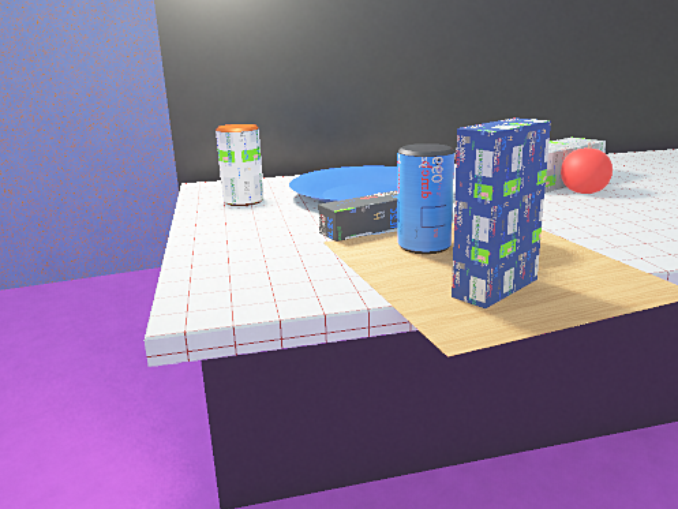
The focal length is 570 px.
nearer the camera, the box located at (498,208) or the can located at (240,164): the box
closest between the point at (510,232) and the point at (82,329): the point at (510,232)
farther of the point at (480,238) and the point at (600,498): the point at (600,498)
